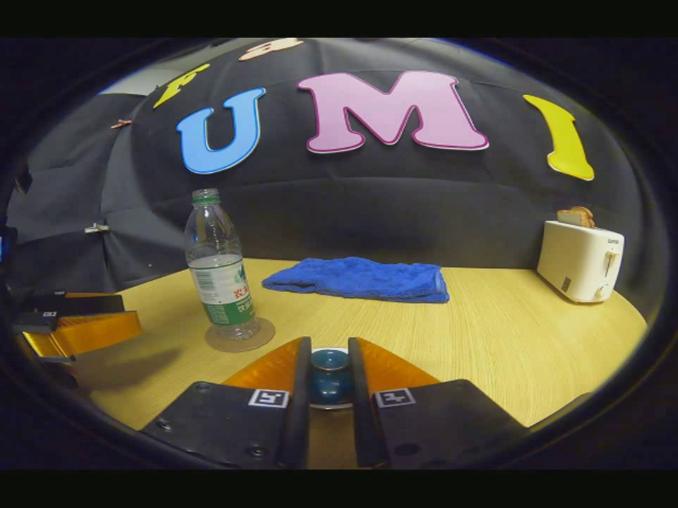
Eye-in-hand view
The spot at pixel (345, 221) appears at a camera distance of 0.52 m.
The real-world distance between the spot at pixel (375, 121) and the spot at pixel (377, 252) is approximately 0.34 m.
Between the spot at pixel (418, 178) and the spot at pixel (355, 204), the one more in the foreground is the spot at pixel (418, 178).
The spot at pixel (375, 121) is at a depth of 0.40 m.
From where the picture was taken, the spot at pixel (377, 252) is about 0.52 m away.
The distance from the camera to the spot at pixel (501, 353) comes out to 0.18 m.
The spot at pixel (305, 382) is at a depth of 0.08 m.
